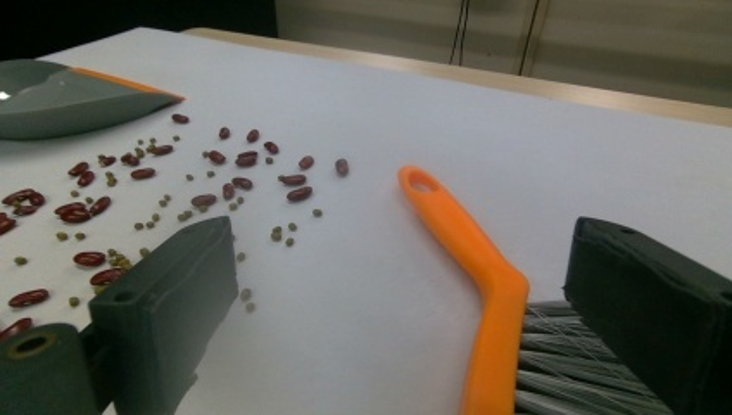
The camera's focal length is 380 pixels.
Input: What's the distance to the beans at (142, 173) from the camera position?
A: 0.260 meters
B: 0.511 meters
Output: A: 0.260 meters
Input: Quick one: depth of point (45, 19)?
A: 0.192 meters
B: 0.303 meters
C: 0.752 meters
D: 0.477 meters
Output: C: 0.752 meters
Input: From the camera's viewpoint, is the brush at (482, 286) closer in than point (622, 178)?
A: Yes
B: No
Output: A: Yes
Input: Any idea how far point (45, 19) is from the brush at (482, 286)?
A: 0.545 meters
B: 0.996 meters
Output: B: 0.996 meters
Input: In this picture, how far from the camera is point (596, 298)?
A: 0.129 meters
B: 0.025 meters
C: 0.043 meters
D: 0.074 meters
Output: D: 0.074 meters
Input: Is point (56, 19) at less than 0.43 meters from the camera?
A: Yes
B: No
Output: B: No
